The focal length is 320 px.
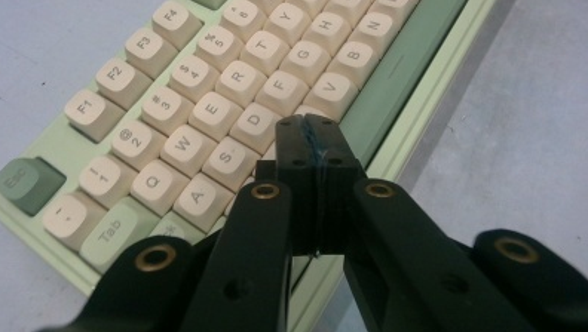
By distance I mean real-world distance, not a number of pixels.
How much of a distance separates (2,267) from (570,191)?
0.844 feet

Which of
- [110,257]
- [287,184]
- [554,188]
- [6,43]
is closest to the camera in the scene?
[287,184]

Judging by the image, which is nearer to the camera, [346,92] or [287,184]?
[287,184]

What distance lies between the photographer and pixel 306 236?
8.7 cm

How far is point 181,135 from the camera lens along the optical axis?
130mm

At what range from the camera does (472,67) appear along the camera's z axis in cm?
16.2

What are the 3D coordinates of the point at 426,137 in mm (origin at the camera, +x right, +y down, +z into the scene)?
(62, -13, 151)

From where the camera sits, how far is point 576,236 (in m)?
0.13

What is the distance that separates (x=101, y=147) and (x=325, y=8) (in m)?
0.12

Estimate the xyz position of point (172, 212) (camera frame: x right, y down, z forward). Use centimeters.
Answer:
(-4.6, 1.8, 12.2)

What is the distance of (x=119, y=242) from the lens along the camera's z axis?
0.379 feet

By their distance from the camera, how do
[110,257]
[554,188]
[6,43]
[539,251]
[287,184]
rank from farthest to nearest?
1. [6,43]
2. [554,188]
3. [110,257]
4. [287,184]
5. [539,251]

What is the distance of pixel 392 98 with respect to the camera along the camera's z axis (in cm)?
12.9

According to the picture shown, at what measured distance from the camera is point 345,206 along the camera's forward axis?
84 mm

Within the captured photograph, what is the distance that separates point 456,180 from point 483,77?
2.25 inches

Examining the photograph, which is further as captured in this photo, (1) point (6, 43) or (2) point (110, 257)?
(1) point (6, 43)

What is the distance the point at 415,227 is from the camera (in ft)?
0.22

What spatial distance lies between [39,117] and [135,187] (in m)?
0.11

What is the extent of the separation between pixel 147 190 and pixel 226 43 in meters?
0.07

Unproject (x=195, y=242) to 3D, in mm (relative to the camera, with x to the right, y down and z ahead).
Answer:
(-36, 28, 116)

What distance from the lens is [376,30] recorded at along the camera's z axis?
141 millimetres

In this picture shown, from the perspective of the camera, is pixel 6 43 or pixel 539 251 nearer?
pixel 539 251

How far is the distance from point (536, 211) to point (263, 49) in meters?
0.13
